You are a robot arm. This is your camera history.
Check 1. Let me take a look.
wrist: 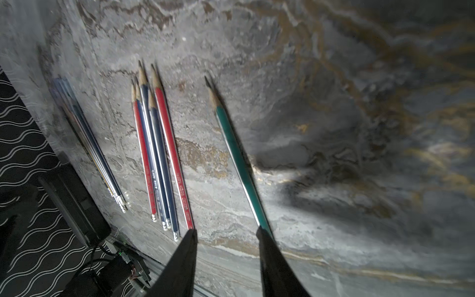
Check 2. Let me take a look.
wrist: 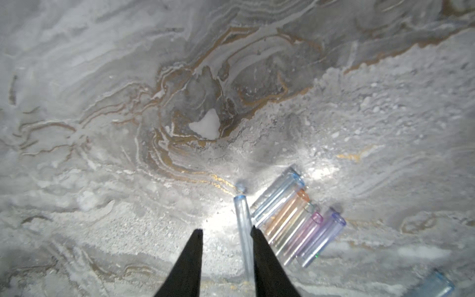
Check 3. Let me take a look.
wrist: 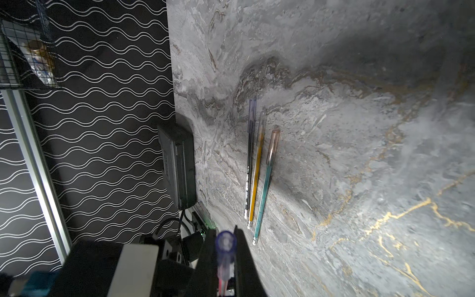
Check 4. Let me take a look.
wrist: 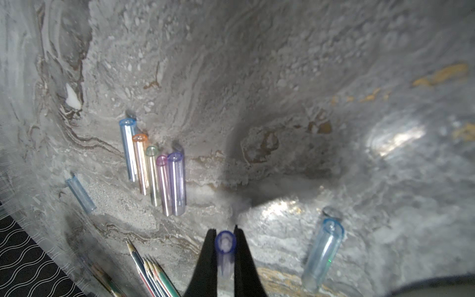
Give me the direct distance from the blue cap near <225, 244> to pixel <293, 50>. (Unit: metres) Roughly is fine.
0.08
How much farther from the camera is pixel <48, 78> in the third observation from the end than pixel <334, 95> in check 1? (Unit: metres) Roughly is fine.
0.05
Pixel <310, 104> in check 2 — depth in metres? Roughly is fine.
0.10
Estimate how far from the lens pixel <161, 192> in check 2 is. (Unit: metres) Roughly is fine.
0.13
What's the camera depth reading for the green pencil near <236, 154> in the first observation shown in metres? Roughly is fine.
0.11
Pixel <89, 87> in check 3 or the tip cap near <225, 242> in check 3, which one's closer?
tip cap near <225, 242> in check 3
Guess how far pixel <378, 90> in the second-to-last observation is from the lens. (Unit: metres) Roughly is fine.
0.13
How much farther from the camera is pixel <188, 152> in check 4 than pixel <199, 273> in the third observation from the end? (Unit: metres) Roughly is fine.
0.02
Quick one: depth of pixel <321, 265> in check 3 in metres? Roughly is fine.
0.19
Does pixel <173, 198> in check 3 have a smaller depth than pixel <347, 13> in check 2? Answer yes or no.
no
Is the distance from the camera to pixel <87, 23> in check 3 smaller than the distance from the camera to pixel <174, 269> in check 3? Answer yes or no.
no
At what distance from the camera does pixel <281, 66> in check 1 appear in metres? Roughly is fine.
0.08
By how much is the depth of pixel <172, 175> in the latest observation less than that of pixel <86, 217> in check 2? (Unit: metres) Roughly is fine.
0.04
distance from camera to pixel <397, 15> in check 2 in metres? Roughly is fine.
0.08
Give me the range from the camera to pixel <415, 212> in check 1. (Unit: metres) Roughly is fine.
0.07
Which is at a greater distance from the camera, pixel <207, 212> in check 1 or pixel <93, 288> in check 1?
pixel <93, 288> in check 1
